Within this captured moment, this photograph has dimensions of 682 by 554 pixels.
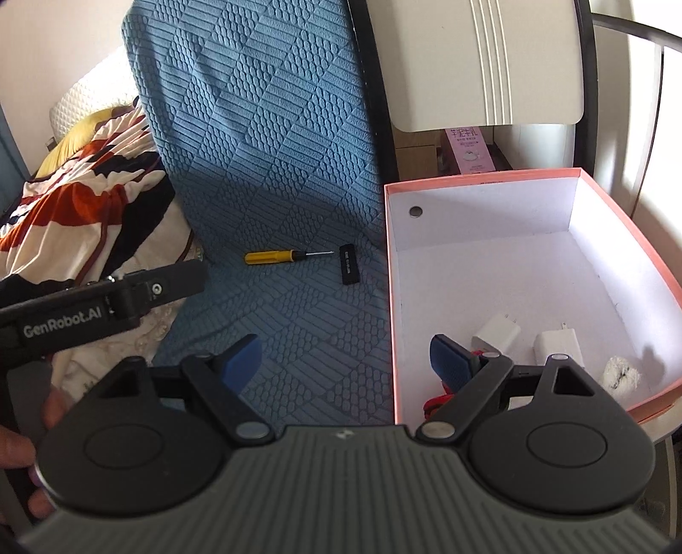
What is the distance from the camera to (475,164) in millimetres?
1163

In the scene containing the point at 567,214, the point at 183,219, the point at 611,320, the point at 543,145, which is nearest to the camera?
the point at 611,320

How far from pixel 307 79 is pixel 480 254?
34.4 cm

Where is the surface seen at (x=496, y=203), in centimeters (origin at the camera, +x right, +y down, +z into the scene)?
(21.5, -8.2, 41.2)

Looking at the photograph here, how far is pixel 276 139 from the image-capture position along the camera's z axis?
42.0 centimetres

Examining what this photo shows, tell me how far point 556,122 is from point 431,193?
0.729ft

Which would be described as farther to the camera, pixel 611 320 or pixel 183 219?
pixel 183 219

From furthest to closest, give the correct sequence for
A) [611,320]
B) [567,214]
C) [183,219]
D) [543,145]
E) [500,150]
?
[500,150]
[543,145]
[183,219]
[567,214]
[611,320]

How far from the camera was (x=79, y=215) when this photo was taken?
0.37 meters

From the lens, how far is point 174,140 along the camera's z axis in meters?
0.43

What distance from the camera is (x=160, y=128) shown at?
41.4 cm

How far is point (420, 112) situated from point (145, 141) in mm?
600

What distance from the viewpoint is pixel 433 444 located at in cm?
5.2

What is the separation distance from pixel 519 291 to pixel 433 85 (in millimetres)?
291

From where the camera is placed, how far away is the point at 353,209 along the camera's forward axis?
47.5cm

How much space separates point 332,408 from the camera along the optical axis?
12.58 inches

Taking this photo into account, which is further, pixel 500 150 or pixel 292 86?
pixel 500 150

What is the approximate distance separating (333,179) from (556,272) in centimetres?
35.4

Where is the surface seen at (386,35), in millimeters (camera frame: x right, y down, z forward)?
(49, -275, 312)

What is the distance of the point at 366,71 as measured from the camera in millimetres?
336

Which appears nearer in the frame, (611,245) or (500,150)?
(611,245)

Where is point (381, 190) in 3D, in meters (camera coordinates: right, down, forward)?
(0.050, -0.100, 0.439)

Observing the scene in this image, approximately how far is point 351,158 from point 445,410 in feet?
1.30
